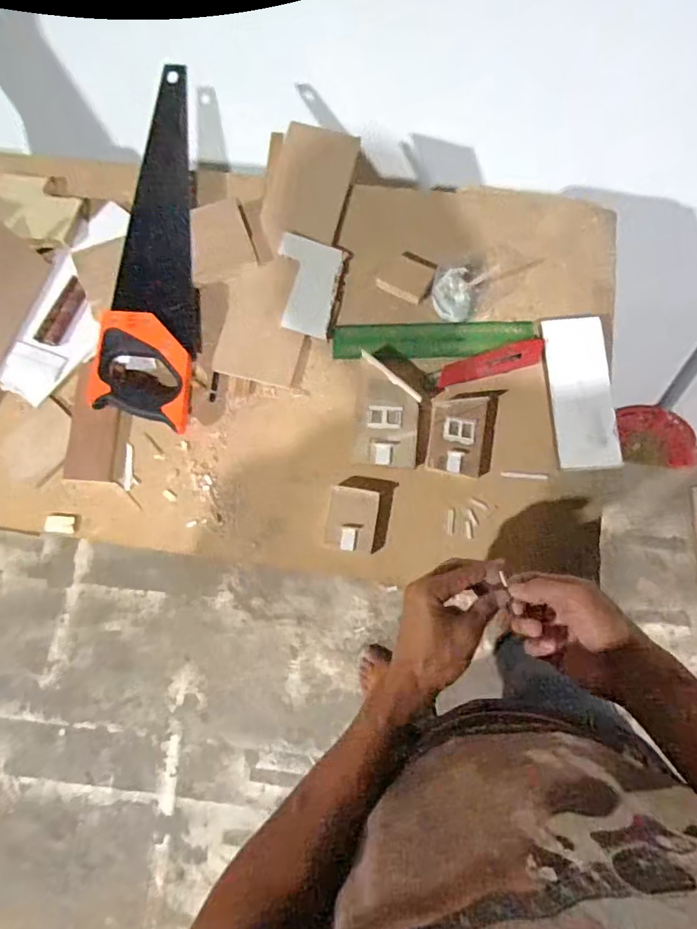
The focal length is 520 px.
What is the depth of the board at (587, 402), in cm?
64.2
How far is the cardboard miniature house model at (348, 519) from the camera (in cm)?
60.6
